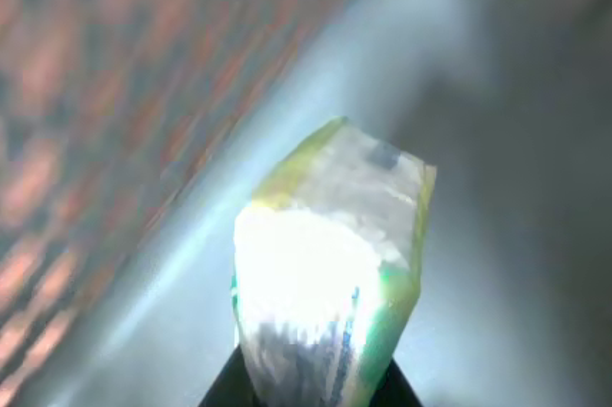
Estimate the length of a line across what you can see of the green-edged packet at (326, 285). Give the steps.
True span ≈ 2.5 cm
Endpoints: (235, 273), (418, 297)
Span in pixels = √((418 - 235)² + (297 - 273)²) = 185 px
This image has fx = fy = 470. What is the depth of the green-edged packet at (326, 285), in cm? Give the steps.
Distance = focal length × true span / span in pixels = 470 × 2.5 / 185 = 6.4 cm
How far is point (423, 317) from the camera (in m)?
0.208
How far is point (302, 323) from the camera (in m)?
0.062
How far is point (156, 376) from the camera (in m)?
0.226
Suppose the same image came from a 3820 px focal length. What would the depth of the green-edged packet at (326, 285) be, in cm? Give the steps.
Distance = focal length × true span / span in pixels = 3820 × 2.5 / 185 = 51.6 cm
